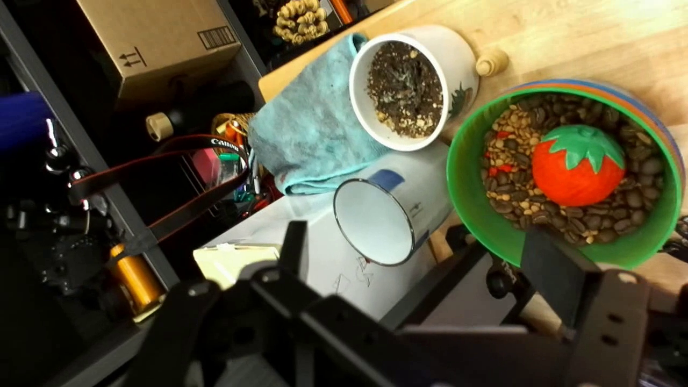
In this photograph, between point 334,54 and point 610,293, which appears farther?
point 334,54

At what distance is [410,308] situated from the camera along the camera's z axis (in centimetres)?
26.7

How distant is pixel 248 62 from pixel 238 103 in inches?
3.70

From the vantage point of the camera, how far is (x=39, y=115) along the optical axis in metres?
0.620

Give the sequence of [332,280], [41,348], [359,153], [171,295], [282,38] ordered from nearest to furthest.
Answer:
[171,295] → [332,280] → [359,153] → [41,348] → [282,38]

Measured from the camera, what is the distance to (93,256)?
735 mm

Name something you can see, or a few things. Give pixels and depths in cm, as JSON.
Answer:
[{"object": "red toy tomato", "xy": [577, 172], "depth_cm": 20.6}, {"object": "small wooden pawn", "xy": [492, 62], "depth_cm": 25.7}, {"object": "green bowl", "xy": [473, 221], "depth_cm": 27.0}, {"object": "white pot", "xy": [454, 59], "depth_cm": 25.7}, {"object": "white enamel mug", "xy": [422, 191], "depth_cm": 27.9}]

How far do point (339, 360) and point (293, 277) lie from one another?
0.120ft

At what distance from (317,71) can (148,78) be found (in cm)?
54.2

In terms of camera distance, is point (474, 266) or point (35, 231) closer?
point (474, 266)

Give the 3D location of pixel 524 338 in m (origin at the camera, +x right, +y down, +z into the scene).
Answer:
(0.042, 0.034, 0.092)

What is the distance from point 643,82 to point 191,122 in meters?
0.778

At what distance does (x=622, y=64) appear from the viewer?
0.229 m

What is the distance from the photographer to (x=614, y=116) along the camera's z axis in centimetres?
21.1

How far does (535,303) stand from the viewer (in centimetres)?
34.3

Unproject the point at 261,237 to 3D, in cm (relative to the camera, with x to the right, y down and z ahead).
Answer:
(-6.9, 3.6, 32.8)

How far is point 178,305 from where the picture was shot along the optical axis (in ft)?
0.323

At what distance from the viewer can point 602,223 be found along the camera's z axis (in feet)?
0.777
